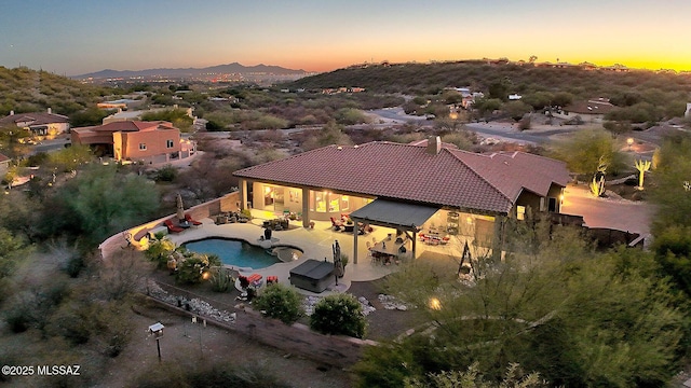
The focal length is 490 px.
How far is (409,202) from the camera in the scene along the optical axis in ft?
65.5

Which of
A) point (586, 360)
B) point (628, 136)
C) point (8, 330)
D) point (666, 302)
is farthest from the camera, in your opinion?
point (628, 136)

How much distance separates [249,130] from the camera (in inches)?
2303

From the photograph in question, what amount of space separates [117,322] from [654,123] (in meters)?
54.7

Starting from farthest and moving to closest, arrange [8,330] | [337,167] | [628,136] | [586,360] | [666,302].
[628,136]
[337,167]
[8,330]
[666,302]
[586,360]

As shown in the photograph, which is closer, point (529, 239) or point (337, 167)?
point (529, 239)

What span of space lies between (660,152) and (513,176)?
11808mm

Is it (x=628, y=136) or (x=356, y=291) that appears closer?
(x=356, y=291)

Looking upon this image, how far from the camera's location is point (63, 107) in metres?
74.7

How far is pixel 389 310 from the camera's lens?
50.7 feet

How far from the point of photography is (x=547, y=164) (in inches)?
1061

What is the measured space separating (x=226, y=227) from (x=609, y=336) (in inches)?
694

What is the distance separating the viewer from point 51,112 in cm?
6869

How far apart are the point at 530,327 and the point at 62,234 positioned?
2360 centimetres

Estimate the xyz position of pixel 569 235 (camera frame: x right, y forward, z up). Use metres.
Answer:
(5.92, 12.89, -1.10)

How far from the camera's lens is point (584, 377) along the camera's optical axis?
975cm

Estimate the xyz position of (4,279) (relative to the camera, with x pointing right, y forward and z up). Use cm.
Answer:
(-1219, 1747, -307)

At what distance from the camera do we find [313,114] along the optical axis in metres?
72.4

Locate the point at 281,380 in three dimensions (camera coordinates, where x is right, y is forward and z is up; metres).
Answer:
(-1.57, 11.91, -4.57)

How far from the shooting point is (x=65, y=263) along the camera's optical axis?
20062 millimetres

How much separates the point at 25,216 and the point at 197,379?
18513 mm

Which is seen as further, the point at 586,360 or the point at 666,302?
the point at 666,302

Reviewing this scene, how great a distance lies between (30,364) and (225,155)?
30.4m
